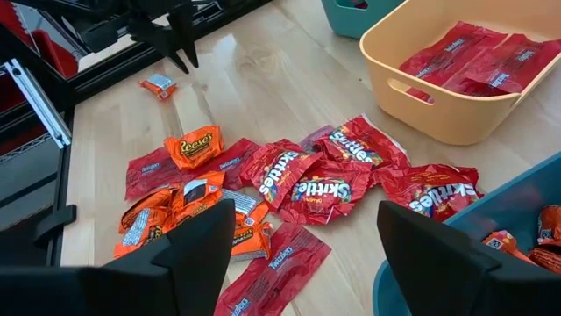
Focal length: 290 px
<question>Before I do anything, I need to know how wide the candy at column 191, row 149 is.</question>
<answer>about 6.2cm</answer>
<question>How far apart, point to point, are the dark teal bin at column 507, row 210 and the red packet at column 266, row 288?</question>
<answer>about 18.9cm</answer>
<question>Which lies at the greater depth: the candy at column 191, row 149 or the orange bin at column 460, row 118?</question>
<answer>the candy</answer>
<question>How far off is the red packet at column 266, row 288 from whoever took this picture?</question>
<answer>about 24.2cm</answer>
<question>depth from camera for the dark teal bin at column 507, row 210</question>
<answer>about 18.9cm</answer>
